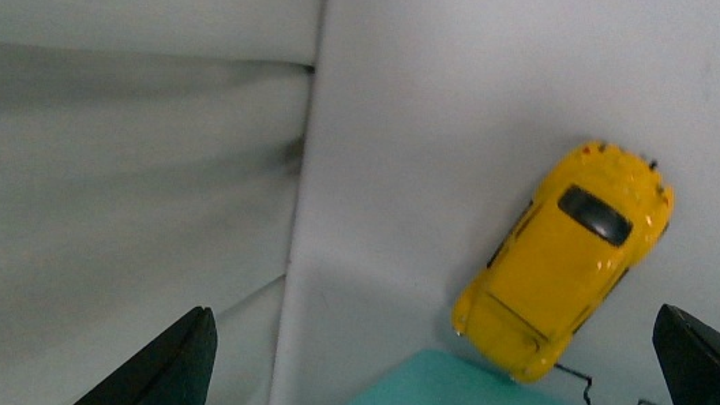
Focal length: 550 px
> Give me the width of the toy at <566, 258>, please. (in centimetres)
approx. 4.0 centimetres
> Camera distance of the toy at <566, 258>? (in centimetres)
approx. 19.2 centimetres
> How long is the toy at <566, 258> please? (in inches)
approx. 3.9 inches
